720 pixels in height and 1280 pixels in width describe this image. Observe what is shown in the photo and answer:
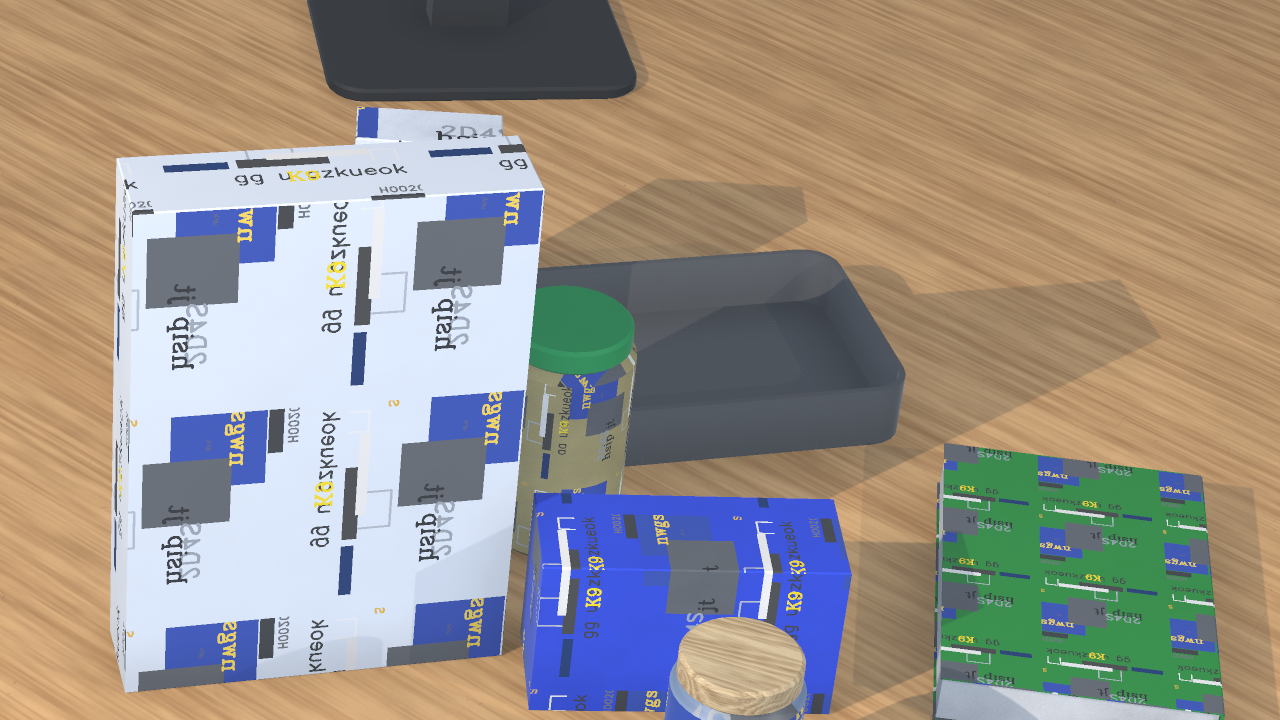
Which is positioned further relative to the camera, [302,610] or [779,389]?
[779,389]

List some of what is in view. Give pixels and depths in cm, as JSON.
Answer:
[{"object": "box", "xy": [668, 582], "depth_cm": 177.9}]

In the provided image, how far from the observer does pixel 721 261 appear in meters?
2.15

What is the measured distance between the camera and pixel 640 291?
2144 millimetres

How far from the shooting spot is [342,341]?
171.0 cm

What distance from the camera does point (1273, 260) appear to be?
2290mm

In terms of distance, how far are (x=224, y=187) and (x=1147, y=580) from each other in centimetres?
59.1

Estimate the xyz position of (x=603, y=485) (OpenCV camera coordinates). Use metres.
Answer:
(-0.020, 0.070, 1.909)

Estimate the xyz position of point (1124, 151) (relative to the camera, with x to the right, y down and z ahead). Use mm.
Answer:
(341, -147, 2397)

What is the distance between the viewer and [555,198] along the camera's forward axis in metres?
2.27

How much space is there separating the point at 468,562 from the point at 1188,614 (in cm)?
40.8

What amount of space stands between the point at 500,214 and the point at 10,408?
1.461ft

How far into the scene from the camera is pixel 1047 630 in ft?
6.14

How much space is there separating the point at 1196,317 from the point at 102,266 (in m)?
0.71

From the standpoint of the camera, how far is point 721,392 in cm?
208.7

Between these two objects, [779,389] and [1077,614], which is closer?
[1077,614]

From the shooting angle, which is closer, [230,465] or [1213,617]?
[230,465]

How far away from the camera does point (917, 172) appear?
7.688ft
